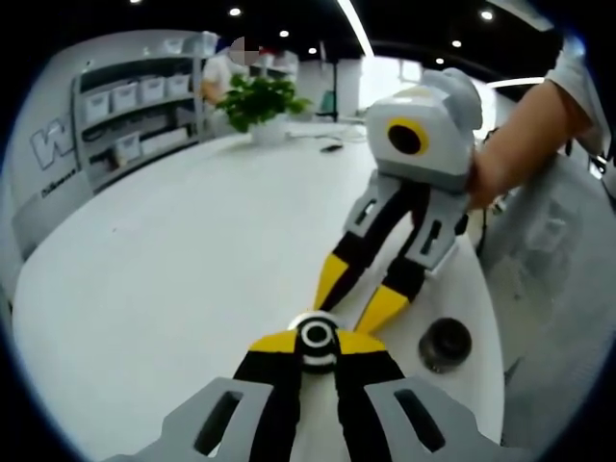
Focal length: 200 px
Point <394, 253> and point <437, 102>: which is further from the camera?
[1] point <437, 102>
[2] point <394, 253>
2
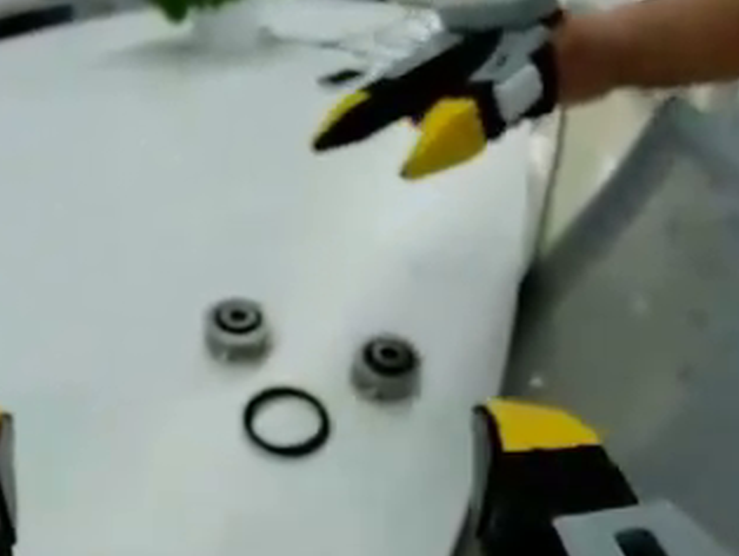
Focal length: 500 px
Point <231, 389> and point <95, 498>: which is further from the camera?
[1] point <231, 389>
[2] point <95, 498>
1
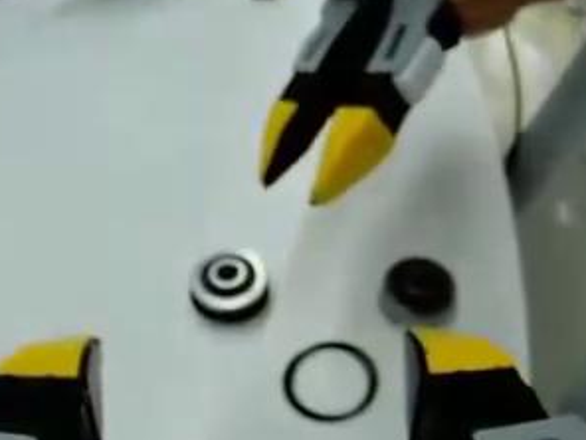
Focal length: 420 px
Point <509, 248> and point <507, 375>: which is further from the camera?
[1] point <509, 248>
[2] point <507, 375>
1
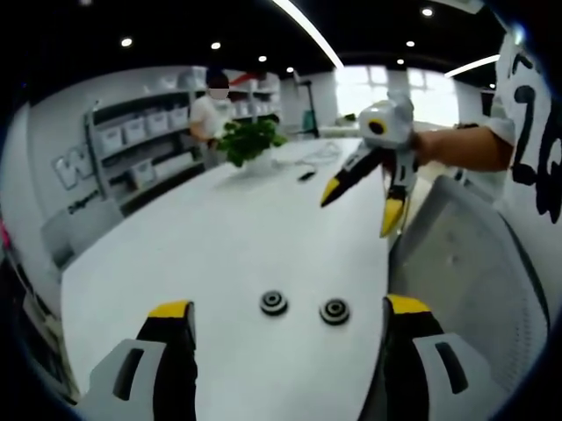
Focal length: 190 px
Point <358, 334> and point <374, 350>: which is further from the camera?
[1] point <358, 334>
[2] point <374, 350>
1
